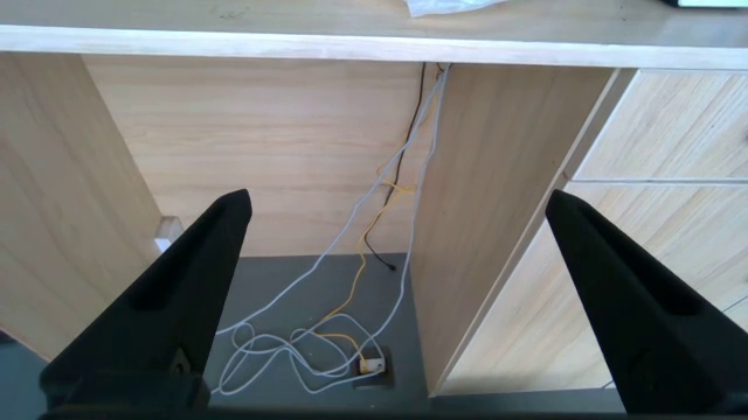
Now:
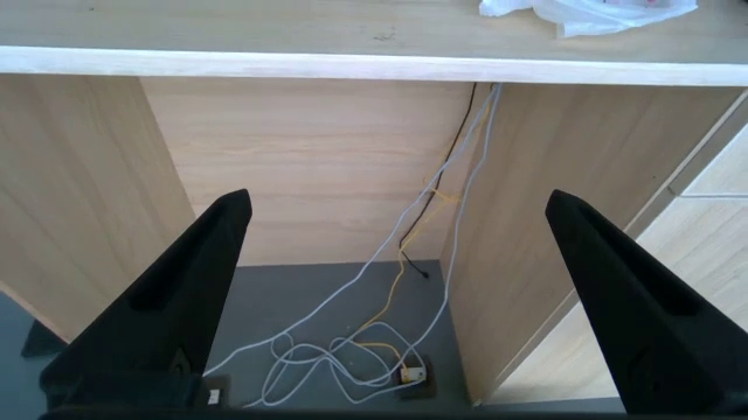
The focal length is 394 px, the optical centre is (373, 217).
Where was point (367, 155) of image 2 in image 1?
[323, 146]
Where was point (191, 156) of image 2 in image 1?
[146, 146]
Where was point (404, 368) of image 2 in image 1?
[363, 359]
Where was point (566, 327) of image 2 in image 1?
[495, 318]
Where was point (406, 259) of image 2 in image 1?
[371, 252]
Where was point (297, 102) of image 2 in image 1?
[246, 91]
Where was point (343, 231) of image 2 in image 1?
[306, 223]
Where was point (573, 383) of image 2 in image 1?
[521, 375]
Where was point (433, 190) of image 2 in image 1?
[389, 183]
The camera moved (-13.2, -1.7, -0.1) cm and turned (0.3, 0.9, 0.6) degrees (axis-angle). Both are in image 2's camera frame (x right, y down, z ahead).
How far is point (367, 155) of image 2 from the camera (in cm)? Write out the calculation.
Same point in image 1: (323, 146)
Lens distortion: small
Corrected for the turn = (323, 146) rotated by (-0.3, -0.9, -0.6) degrees = (316, 149)
Disparity in x = 316 − 367 = -51 px
Pixels from centre = 316 − 373 = -57 px
Depth = (focal length × move right − pixels from centre × move ahead) / disparity = (394 × (-13.2) − (-57) × (-0.1)) / (-51) = (-5200.8 − 5.7) / (-51) = -5206.5 / (-51) = 102.1 cm
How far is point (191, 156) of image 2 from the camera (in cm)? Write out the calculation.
Same point in image 1: (146, 146)
Lens distortion: small
Corrected for the turn = (146, 146) rotated by (-0.3, -0.9, -0.6) degrees = (137, 150)
Disparity in x = 137 − 191 = -54 px
Pixels from centre = 137 − 373 = -236 px
Depth = (focal length × move right − pixels from centre × move ahead) / disparity = (394 × (-13.2) − (-236) × (-0.1)) / (-54) = (-5200.8 − 23.6) / (-54) = -5224.4 / (-54) = 96.7 cm
